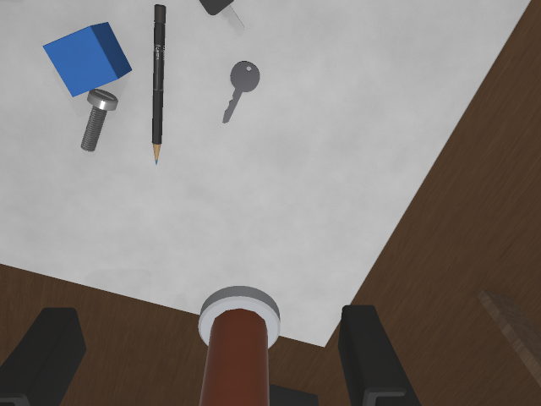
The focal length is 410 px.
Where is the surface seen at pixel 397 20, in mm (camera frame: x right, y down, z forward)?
(100, -144, 321)

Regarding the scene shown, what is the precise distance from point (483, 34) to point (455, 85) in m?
0.043

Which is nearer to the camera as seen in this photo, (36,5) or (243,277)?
(36,5)

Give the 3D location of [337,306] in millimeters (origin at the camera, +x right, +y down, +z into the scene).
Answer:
(75, 116, 457)

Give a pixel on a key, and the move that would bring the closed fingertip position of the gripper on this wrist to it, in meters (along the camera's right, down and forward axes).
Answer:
(241, 84), offset (-0.012, -0.125, 0.250)

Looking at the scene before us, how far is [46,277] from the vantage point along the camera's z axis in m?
1.315

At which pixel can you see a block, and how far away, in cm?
[88, 58], 29.3 cm

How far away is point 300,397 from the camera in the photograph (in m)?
1.567

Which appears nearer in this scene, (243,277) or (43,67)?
(43,67)

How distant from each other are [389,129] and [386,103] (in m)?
0.024

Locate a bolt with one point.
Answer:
(97, 117)

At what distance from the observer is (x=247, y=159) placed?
1.222ft

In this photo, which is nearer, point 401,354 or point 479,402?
point 401,354

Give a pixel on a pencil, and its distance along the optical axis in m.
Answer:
(158, 77), 0.329 m

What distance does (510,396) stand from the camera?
1.638 metres

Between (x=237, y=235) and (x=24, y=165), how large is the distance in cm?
20.7

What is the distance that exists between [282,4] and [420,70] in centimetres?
12.6

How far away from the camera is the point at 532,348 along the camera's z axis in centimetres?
115.6

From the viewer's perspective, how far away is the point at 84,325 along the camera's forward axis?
1.413 m

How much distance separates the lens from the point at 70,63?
0.294 meters

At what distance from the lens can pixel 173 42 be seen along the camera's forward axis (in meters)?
0.325
